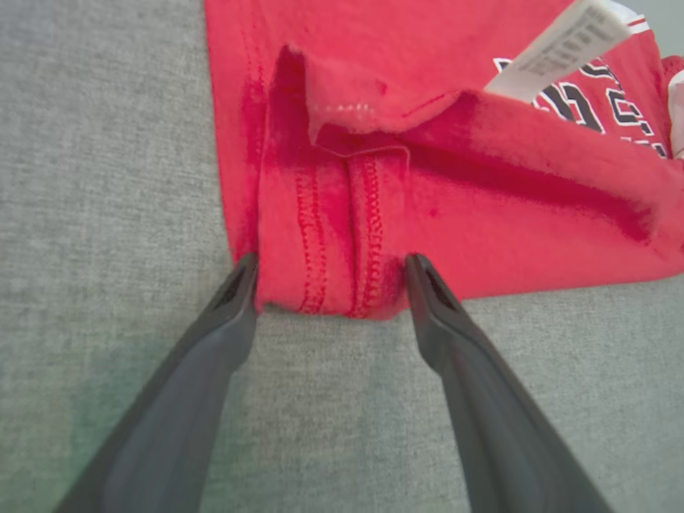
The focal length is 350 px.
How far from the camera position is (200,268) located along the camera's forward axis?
9.0cm

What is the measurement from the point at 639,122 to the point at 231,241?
286 millimetres

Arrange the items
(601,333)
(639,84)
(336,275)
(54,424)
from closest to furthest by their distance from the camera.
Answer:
(54,424) < (336,275) < (601,333) < (639,84)

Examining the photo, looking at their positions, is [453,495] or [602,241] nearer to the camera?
[453,495]

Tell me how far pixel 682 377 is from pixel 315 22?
26.7 cm

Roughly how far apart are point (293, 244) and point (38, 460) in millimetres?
75

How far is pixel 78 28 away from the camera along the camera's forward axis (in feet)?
0.289

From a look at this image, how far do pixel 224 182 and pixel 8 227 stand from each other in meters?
0.051

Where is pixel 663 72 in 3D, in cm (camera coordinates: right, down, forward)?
(28.3, -16.2, 29.6)

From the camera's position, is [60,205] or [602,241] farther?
[602,241]

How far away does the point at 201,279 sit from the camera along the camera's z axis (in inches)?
3.52

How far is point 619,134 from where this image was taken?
211 mm

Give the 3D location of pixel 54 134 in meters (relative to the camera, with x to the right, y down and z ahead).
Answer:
(-0.072, -0.031, 0.080)

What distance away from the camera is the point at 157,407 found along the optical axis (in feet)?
0.197

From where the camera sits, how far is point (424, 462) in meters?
0.111

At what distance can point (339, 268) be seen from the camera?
0.102 metres

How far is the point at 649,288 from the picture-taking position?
0.197 metres

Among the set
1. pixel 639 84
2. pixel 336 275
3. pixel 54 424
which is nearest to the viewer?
pixel 54 424

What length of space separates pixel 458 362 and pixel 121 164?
0.310ft

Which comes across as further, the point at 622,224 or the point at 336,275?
the point at 622,224

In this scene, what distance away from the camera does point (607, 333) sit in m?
0.167

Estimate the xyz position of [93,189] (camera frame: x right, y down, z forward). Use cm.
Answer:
(-6.2, -1.7, 8.2)

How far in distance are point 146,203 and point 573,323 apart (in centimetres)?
17.3
